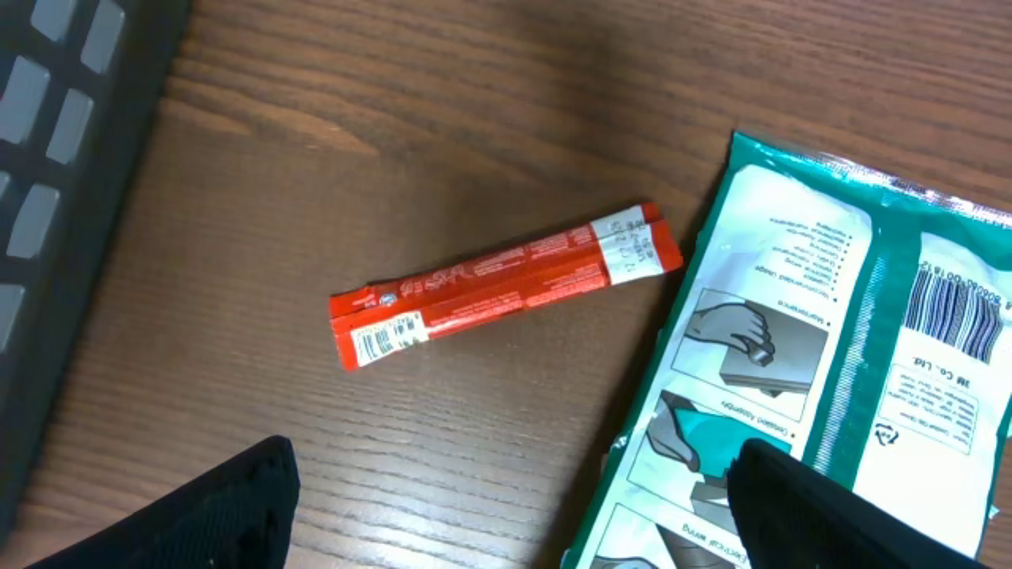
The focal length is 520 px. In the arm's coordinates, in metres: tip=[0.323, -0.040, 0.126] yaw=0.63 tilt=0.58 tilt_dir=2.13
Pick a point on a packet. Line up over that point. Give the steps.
Packet: at (391, 315)
Where the gripper would land: (491, 396)
Error right in the picture: about -0.045 m
Error up in the picture: about 0.035 m
Picture right, in the arm's axes = (cos(yaw), sin(yaw)) = (cos(0.63), sin(0.63)) = (0.808, 0.589)
Picture up, in the arm's axes = (-sin(yaw), cos(yaw)) = (-0.589, 0.808)
Move = error right * picture right + error up * picture up = -0.045 * (0.808, 0.589) + 0.035 * (-0.589, 0.808) = (-0.057, 0.002) m
Goal = tip + move = (0.323, -0.040) + (-0.057, 0.002) = (0.266, -0.038) m
Distance to move = sqrt((-0.057)^2 + 0.002^2) = 0.057 m
Already lined up (within 0.02 m)? 0.057 >= 0.02, so no
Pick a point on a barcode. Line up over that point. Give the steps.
Barcode: at (954, 310)
Where the gripper would land: (491, 396)
Error right in the picture: about 0.183 m
Error up in the picture: about 0.039 m
Picture right, in the arm's axes = (cos(yaw), sin(yaw)) = (cos(0.63), sin(0.63)) = (0.808, 0.589)
Picture up, in the arm's axes = (-sin(yaw), cos(yaw)) = (-0.589, 0.808)
Move = error right * picture right + error up * picture up = 0.183 * (0.808, 0.589) + 0.039 * (-0.589, 0.808) = (0.125, 0.139) m
Goal = tip + move = (0.323, -0.040) + (0.125, 0.139) = (0.448, 0.099) m
Distance to move = sqrt(0.125^2 + 0.139^2) = 0.187 m
Already lined up (within 0.02 m)? 0.187 >= 0.02, so no
